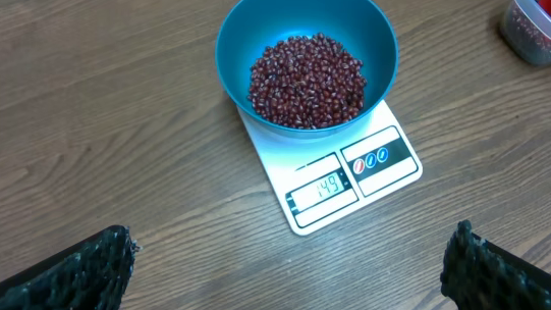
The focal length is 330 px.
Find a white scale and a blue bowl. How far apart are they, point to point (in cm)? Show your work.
White scale: at (334, 172), depth ≈ 34.4 cm
Blue bowl: at (299, 6), depth ≈ 35.7 cm
Difference across the image ≈ 18.1 cm
Depth difference = 35.7 − 34.4 = 1.3 cm
Distance = √(difference across the image² + depth difference²) = √(18.1² + 1.3²) = 18.1 cm
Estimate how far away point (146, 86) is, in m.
0.408
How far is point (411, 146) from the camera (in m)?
0.375
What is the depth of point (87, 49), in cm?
42.9
